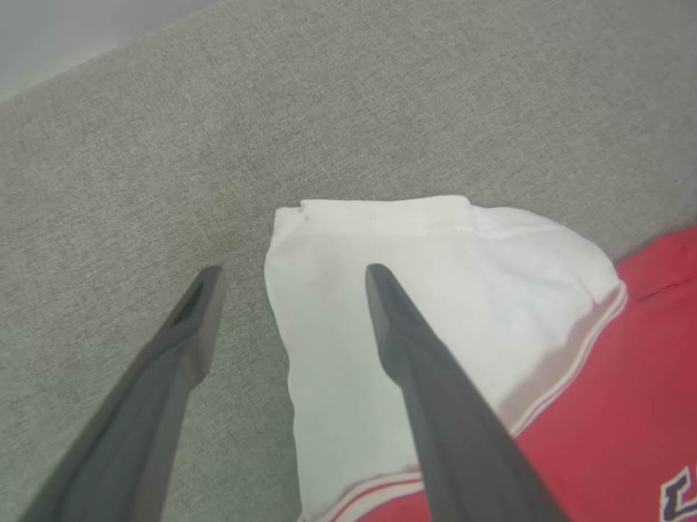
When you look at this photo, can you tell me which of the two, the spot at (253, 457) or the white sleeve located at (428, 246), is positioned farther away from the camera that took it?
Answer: the white sleeve located at (428, 246)
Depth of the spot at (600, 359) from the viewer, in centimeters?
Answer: about 17.5 centimeters
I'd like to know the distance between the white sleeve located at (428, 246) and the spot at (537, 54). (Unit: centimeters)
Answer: about 13.2 centimeters
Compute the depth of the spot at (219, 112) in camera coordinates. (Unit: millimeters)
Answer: about 172 millimeters
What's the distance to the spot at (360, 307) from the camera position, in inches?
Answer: about 6.4 inches
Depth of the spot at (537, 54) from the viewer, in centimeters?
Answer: about 20.3 centimeters
